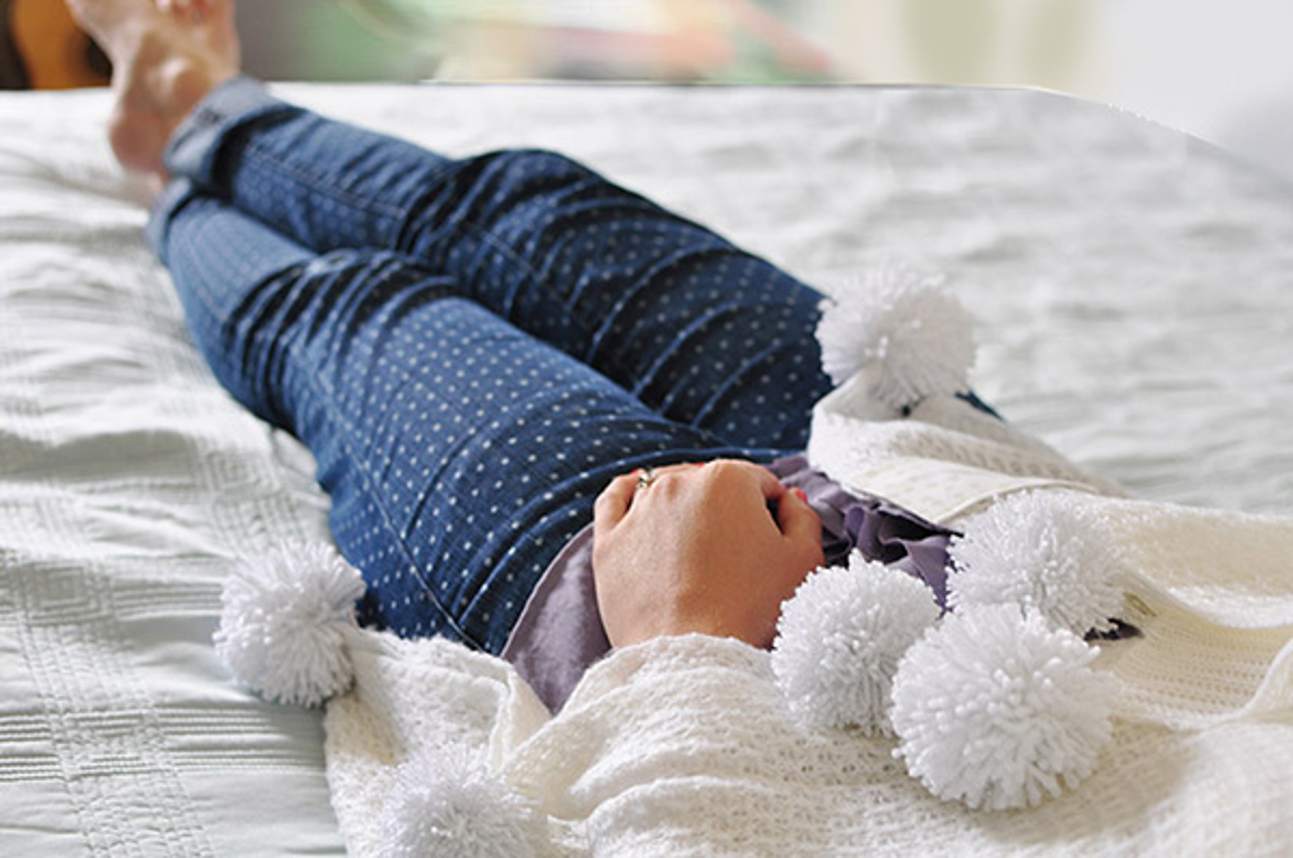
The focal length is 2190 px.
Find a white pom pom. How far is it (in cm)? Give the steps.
Pixel: (1000, 708)
Edge pixels: (893, 708), (1108, 710)
Size in pixels = √((1108 − 893)² + (710 − 708)²) = 215 px
Physical size ≈ 9.4 cm
Depth = focal length × physical size / size in pixels = 2190 × 9.4 / 215 = 95.7 cm
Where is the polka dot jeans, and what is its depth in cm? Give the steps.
Pixel: (466, 339)
Edge pixels: (149, 229), (796, 449)
Size in pixels = √((796 − 149)² + (449 − 229)²) = 683 px
Physical size ≈ 45.1 cm
Depth = focal length × physical size / size in pixels = 2190 × 45.1 / 683 = 144.6 cm
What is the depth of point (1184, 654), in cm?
103.9
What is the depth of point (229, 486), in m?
1.401
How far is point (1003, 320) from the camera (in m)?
1.696
